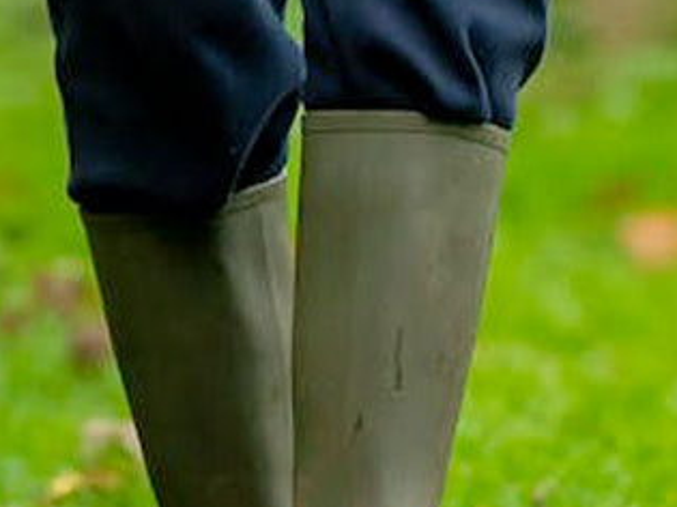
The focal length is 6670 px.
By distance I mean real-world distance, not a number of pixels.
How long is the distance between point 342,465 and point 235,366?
0.46 meters

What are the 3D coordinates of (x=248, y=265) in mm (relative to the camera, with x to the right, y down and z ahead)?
(-81, 11, 5953)

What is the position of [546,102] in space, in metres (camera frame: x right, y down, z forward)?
(0.52, -0.37, 16.49)

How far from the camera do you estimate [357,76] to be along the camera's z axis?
5.42 metres

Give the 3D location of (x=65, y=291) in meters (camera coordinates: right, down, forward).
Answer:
(-0.50, 0.07, 12.31)

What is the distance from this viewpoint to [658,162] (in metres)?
14.6

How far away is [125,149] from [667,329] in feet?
19.1

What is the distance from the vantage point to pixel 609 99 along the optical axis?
16.2 meters

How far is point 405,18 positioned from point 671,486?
3312 mm

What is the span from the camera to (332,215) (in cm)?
547

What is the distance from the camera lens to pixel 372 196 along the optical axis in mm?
5450

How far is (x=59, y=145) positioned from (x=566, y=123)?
1.22 metres

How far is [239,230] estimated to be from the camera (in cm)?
592

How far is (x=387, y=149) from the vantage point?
5434 millimetres

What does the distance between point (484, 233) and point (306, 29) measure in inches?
10.0

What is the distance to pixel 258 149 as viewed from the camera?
5.90 metres

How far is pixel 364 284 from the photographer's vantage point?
18.0 ft
